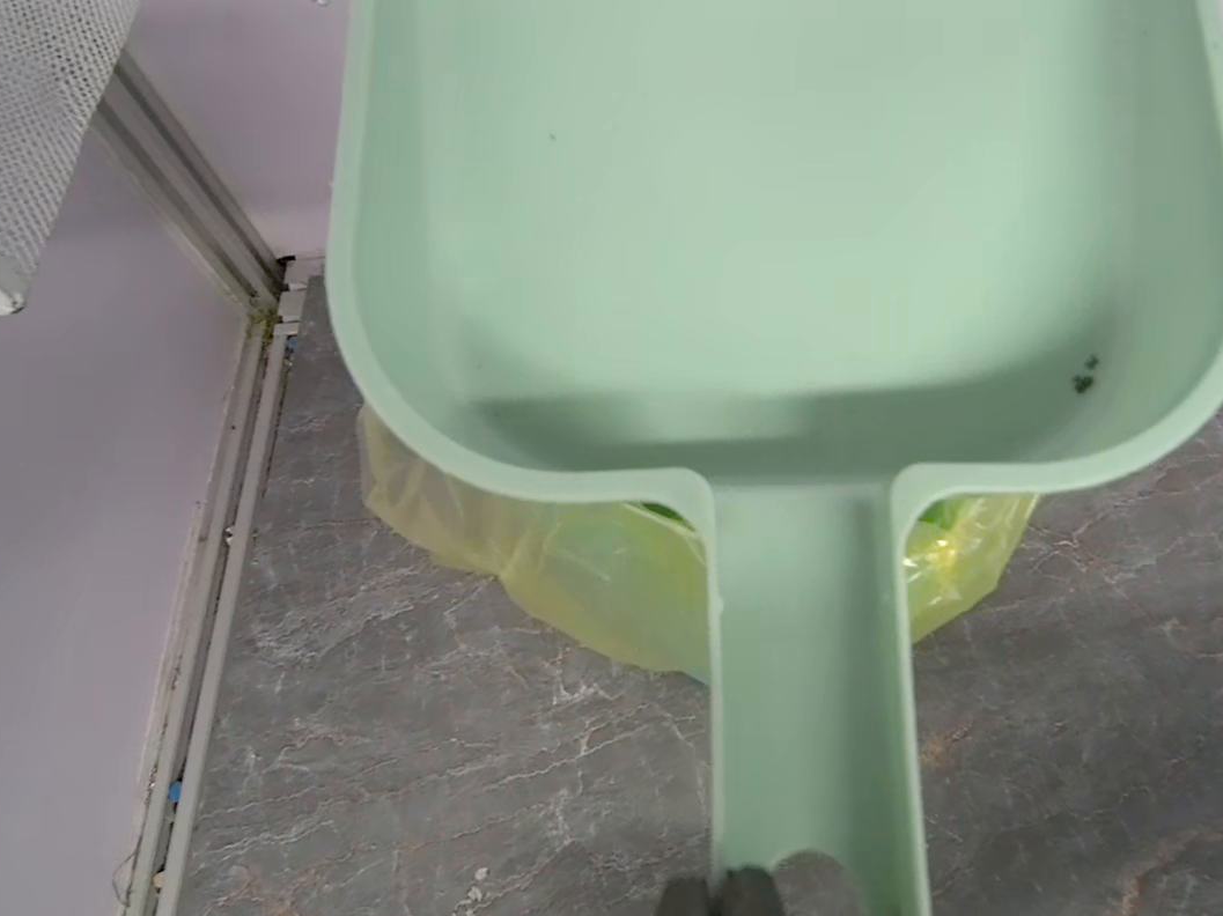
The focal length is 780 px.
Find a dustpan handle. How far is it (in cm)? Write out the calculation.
Pixel: (813, 729)
Edge pixels: (713, 841), (922, 828)
Size in the image = √((922 − 713)² + (841 − 828)²) = 209 px
Physical size ≈ 2.5 cm
Depth = focal length × physical size / size in the image = 780 × 2.5 / 209 = 9.3 cm
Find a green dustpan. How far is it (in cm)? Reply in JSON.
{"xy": [751, 78], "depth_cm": 15.0}
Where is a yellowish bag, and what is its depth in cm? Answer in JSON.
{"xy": [582, 580], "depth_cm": 24.6}
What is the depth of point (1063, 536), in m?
0.486
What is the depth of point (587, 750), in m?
0.447
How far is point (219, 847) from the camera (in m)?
0.436
